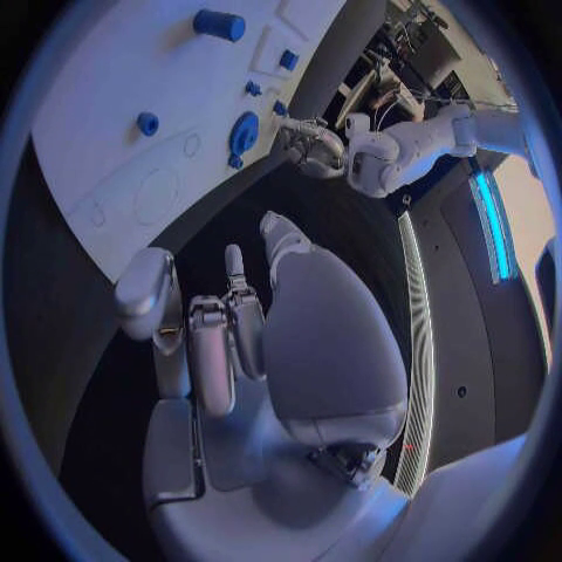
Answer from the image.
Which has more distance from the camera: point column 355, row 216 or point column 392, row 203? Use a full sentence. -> Between point column 392, row 203 and point column 355, row 216, the one lying at greater depth is point column 392, row 203.
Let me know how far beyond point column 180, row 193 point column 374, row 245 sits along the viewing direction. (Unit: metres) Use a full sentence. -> From the camera, point column 374, row 245 is more distant than point column 180, row 193 by 1.128 meters.
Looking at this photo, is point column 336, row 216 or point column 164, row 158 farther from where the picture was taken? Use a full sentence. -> When point column 336, row 216 and point column 164, row 158 are compared by camera distance, the farther is point column 336, row 216.
